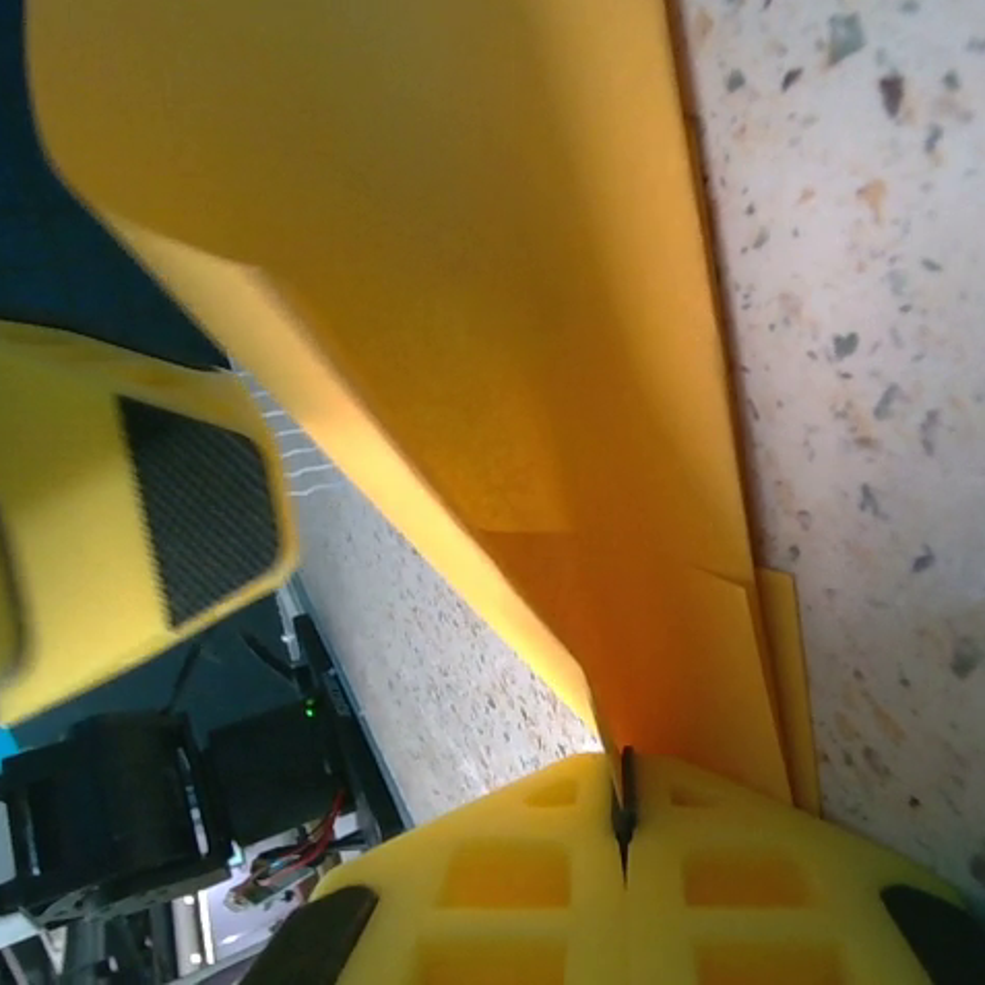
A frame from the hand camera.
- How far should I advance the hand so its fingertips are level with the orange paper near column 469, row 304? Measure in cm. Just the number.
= 1.1
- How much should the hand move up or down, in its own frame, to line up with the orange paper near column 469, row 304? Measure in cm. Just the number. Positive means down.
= -5.4
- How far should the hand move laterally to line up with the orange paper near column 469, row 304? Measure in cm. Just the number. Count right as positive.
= -1.6
